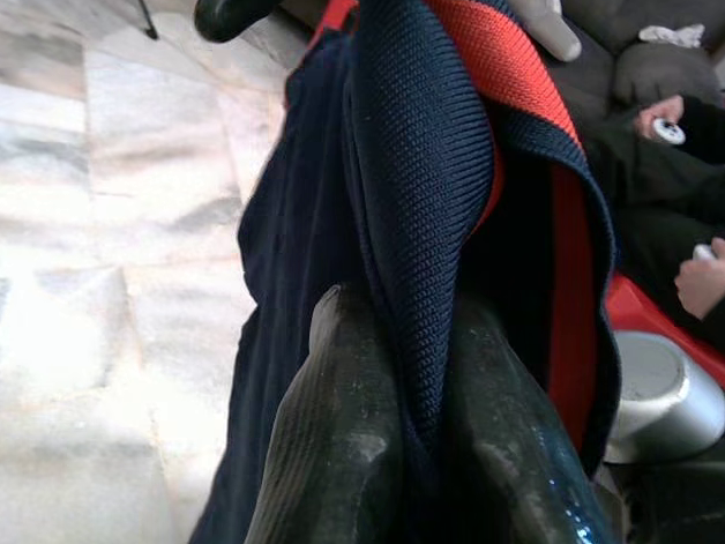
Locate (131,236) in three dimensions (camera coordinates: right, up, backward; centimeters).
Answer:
(-46.4, 7.2, -93.6)

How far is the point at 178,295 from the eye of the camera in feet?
2.99

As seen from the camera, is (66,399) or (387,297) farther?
(66,399)

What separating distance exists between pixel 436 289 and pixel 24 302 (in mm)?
926

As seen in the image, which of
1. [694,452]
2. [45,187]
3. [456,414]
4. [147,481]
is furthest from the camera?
[45,187]

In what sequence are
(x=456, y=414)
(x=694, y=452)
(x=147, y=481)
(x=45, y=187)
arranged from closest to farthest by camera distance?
(x=456, y=414) → (x=694, y=452) → (x=147, y=481) → (x=45, y=187)

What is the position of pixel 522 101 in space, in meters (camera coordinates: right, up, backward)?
(0.024, 0.026, -0.069)

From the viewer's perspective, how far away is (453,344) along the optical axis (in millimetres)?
65

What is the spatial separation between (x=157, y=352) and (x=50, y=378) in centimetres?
16.3

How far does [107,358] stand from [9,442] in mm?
173

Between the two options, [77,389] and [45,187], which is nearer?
[77,389]

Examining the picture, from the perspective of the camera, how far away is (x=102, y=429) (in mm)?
726

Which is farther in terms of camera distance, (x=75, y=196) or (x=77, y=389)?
(x=75, y=196)

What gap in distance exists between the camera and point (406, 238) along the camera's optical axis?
64mm

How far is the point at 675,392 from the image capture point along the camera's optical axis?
0.28 metres

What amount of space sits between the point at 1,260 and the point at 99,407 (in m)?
0.32

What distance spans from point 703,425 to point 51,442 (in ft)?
2.62

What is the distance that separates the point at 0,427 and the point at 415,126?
84.3 centimetres

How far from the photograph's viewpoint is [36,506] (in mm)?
642

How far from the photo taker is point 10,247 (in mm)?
826

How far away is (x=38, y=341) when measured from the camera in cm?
75.8

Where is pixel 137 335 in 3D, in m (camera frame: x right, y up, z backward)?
(-0.401, -0.114, -0.835)

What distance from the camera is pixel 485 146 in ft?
0.23
